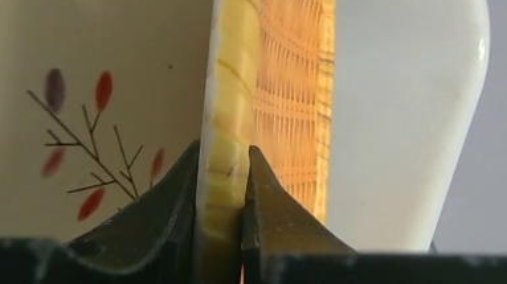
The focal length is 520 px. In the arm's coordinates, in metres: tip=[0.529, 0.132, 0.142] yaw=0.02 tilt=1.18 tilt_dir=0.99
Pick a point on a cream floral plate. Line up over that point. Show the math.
Cream floral plate: at (68, 77)
Going straight down, the gripper lands at: (80, 137)
Offset right in the picture ≈ -0.005 m
Offset up in the picture ≈ 0.023 m
Picture right, in the arm's axes = (cos(yaw), sin(yaw)) = (cos(0.02), sin(0.02)) = (1.000, 0.020)
Picture up, in the arm's axes = (-sin(yaw), cos(yaw)) = (-0.020, 1.000)
Move = offset right × picture right + offset up × picture up = -0.005 × (1.000, 0.020) + 0.023 × (-0.020, 1.000) = (-0.005, 0.023) m
New position = tip + move = (0.529, 0.132) + (-0.005, 0.023) = (0.524, 0.155) m
Distance to move = √((-0.005)² + 0.023²) = 0.024 m
Lined up before moving (within 0.02 m)? 0.024 ≥ 0.02, so no
